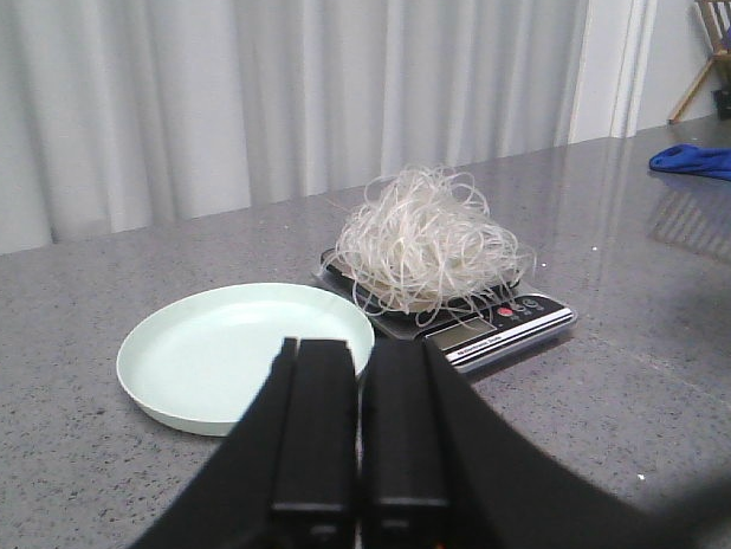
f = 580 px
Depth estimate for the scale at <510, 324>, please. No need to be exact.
45 centimeters

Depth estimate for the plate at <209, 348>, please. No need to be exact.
46 centimeters

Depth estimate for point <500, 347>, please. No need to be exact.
42 centimeters

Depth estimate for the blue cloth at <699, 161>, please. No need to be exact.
93 centimeters

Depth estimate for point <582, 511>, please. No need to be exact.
7 centimeters

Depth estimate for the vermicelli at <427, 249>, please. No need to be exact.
44 centimeters

